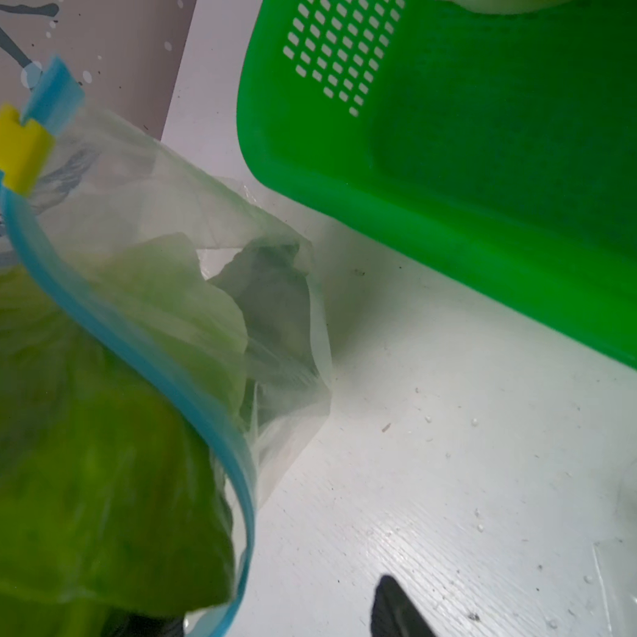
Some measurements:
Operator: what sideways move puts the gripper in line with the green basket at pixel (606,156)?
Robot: Right by 16.4 centimetres
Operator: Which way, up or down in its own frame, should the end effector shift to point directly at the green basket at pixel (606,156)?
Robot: Up
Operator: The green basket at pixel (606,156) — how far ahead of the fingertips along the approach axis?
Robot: 16.4 centimetres
